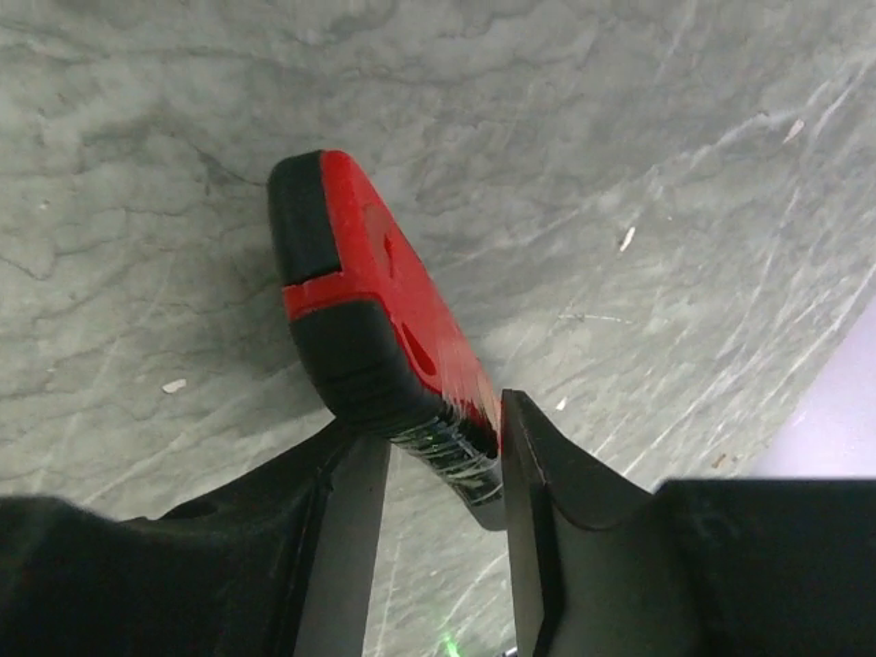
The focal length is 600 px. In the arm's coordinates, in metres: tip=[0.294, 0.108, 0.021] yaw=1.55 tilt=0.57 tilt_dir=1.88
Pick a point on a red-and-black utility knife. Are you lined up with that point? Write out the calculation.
Red-and-black utility knife: at (357, 289)
Going straight down, the gripper lands at: (447, 400)
Gap right in the picture ≈ -0.025 m
Gap up in the picture ≈ 0.058 m
Picture right, in the arm's axes = (cos(yaw), sin(yaw)) = (cos(1.55), sin(1.55)) = (0.021, 1.000)
Picture up, in the arm's axes = (-sin(yaw), cos(yaw)) = (-1.000, 0.021)
Move = gap right × picture right + gap up × picture up = -0.025 × (0.021, 1.000) + 0.058 × (-1.000, 0.021) = (-0.059, -0.024) m
Target = tip + move = (0.294, 0.108) + (-0.059, -0.024) = (0.235, 0.084) m
Length of the move = √((-0.059)² + (-0.024)²) = 0.064 m
Lined up (within 0.02 m)? 0.064 ≥ 0.02, so no
